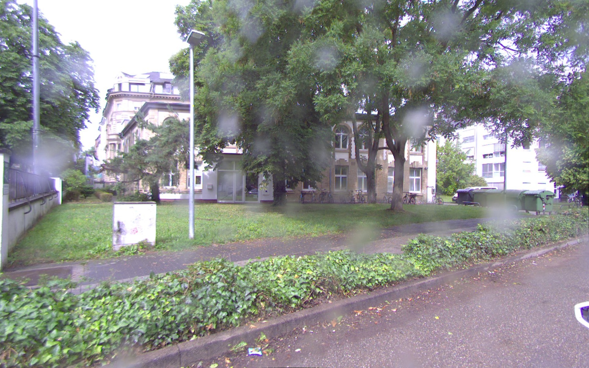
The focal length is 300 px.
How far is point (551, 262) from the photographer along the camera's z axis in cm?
623

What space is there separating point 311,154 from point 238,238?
24.6 feet

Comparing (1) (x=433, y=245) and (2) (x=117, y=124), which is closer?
(1) (x=433, y=245)

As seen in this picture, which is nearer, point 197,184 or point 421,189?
point 197,184

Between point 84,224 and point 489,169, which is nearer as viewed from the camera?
point 84,224

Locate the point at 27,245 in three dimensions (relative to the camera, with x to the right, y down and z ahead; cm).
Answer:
(-560, 119, 629)

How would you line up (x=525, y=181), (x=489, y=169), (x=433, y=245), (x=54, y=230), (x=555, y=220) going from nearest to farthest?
(x=433, y=245) < (x=54, y=230) < (x=555, y=220) < (x=525, y=181) < (x=489, y=169)

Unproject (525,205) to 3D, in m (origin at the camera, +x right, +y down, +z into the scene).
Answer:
(13.98, 1.11, 18.50)

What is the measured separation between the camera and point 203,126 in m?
17.7

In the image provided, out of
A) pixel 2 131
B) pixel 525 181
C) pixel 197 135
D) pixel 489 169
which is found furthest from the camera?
pixel 489 169

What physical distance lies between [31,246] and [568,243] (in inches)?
517

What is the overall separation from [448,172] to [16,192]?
43.2 metres

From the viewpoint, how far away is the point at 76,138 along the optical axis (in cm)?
3120

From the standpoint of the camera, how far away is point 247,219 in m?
11.1

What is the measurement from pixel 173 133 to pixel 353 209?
36.5 feet

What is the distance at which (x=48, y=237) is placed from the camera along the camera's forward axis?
281 inches

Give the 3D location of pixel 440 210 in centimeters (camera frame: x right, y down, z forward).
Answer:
(777, 128, 1635)

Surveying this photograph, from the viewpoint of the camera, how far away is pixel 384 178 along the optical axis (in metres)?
27.7

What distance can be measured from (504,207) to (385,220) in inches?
515

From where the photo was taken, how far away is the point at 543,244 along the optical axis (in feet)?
24.9

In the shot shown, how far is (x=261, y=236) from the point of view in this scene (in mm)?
7976

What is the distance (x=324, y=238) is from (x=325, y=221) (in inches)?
116

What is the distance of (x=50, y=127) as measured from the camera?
2295 centimetres
